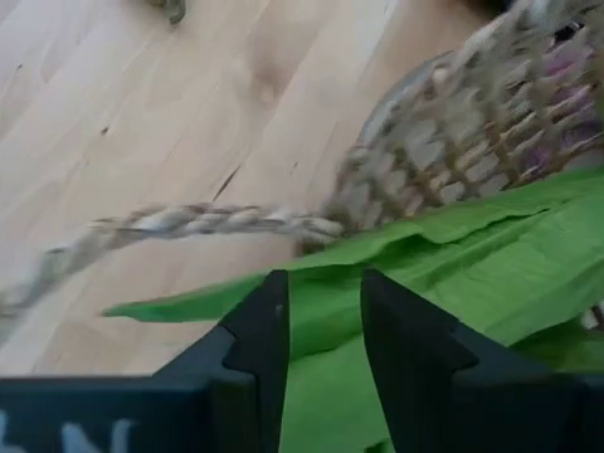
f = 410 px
(1) The surface at (369, 48) vs the surface at (89, 102): is the first one nearer the camera?
Solution: No.
(2) Depth estimate for the surface at (43, 140), please. I need it in centimetres.
Solution: 24.0
(3) what is distance of the surface at (19, 234) to the camera
I need it in centimetres.
Solution: 22.5
